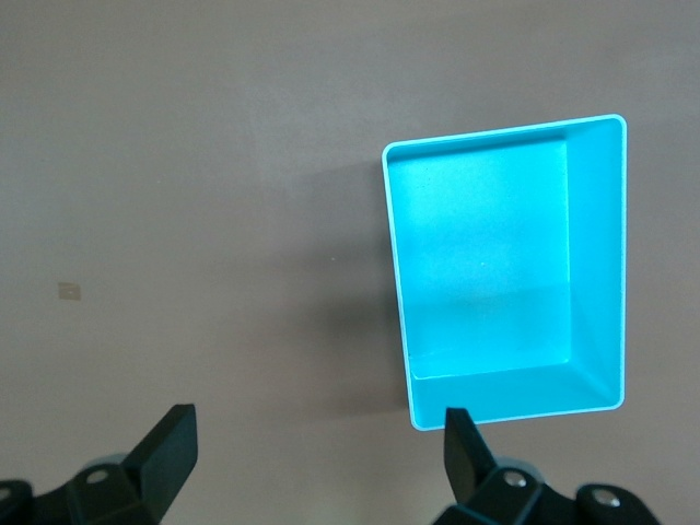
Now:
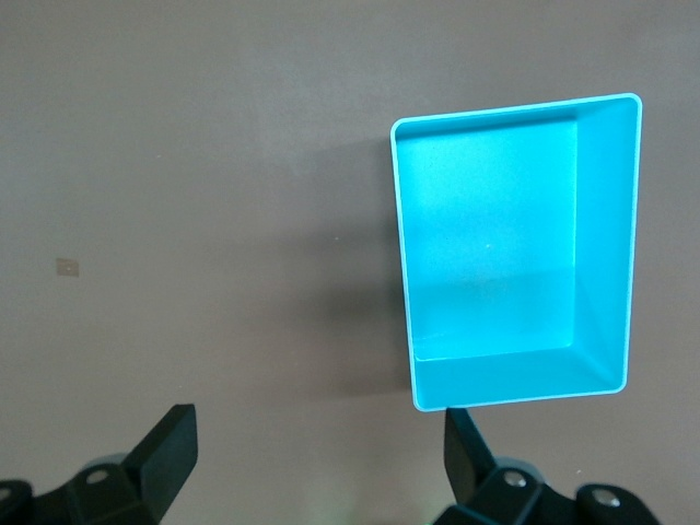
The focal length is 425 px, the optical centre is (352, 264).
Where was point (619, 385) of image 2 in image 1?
[617, 401]
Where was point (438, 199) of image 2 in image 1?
[431, 219]
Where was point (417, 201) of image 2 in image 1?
[411, 221]
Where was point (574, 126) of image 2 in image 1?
[564, 146]
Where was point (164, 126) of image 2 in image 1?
[164, 152]
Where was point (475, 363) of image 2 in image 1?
[472, 381]
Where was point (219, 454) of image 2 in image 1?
[218, 476]
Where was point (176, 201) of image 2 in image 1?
[175, 225]
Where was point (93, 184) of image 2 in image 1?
[95, 209]
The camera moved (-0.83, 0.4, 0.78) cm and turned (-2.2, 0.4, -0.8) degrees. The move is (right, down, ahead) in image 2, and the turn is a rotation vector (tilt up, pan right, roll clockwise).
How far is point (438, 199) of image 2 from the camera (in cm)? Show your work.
In image 1: (431, 219)
Lens distortion: small
Without the rotation = (431, 219) rotated by (2.2, -0.4, 0.8) degrees = (429, 204)
Disparity in x = 429 - 438 = -9 px, too small to triangulate
Depth by eye: about 52.0 cm
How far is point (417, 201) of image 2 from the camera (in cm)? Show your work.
In image 1: (411, 221)
Lens distortion: small
Without the rotation = (411, 221) rotated by (2.2, -0.4, 0.8) degrees = (409, 205)
Disparity in x = 409 - 417 = -8 px, too small to triangulate
Depth by eye: about 52.0 cm
